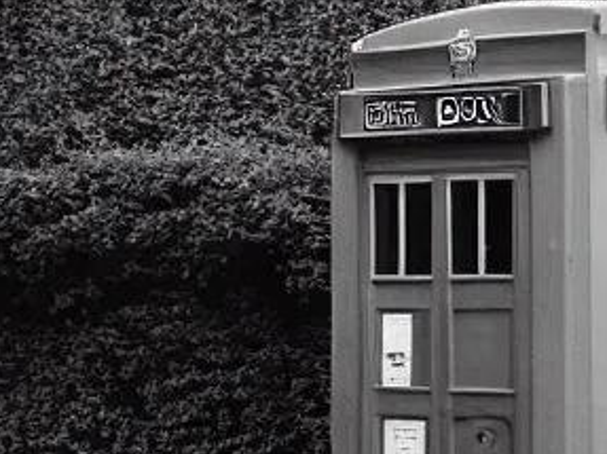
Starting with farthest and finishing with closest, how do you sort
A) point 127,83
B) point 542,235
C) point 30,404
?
point 127,83, point 30,404, point 542,235

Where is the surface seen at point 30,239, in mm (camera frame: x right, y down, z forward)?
(-1446, 67, 12815)

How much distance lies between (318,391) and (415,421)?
14.4 feet

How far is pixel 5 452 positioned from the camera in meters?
13.1

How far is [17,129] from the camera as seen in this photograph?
51.5 ft

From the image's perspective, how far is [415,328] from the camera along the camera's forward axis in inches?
300

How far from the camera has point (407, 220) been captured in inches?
301

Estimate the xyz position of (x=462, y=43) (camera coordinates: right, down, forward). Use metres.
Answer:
(0.49, -0.57, 7.52)

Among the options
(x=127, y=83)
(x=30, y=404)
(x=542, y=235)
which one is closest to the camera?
(x=542, y=235)

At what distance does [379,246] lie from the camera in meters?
7.71

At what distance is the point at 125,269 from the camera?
41.3 ft

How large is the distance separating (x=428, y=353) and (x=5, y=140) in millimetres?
8474

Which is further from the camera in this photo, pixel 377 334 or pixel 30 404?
pixel 30 404

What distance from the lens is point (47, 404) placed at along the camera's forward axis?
12926mm

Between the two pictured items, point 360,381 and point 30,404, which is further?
point 30,404

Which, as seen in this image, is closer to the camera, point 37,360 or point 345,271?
point 345,271

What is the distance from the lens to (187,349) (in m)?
12.4

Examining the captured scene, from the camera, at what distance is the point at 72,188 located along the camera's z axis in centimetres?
1278

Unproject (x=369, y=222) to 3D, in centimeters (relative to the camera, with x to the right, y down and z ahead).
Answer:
(21, -1, 773)

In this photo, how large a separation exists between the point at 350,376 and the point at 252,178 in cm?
444

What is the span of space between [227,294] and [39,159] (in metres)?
3.63

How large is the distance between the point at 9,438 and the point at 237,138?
2.51 meters

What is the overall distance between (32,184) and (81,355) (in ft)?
3.16
